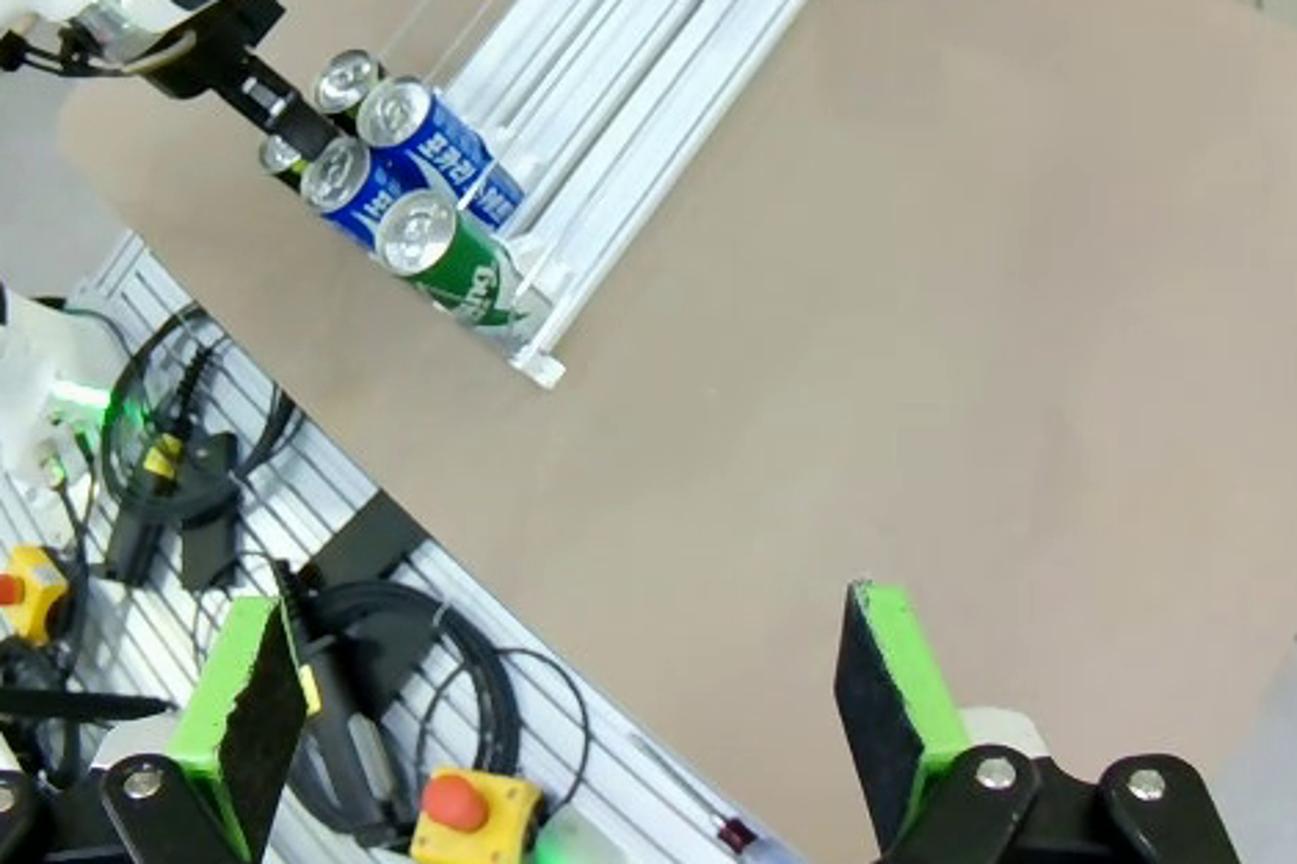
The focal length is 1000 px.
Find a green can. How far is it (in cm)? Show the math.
Position in the image: (431, 244)
Edge pixels: (434, 298), (492, 235)
Size in pixels = √((492 − 434)² + (298 − 235)²) = 86 px
Physical size ≈ 4.9 cm
Depth = focal length × physical size / size in pixels = 1000 × 4.9 / 86 = 57.0 cm
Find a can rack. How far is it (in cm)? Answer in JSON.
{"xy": [633, 37], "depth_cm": 71.9}
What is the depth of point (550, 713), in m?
0.720
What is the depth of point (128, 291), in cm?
106.2
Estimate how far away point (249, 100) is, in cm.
57.0
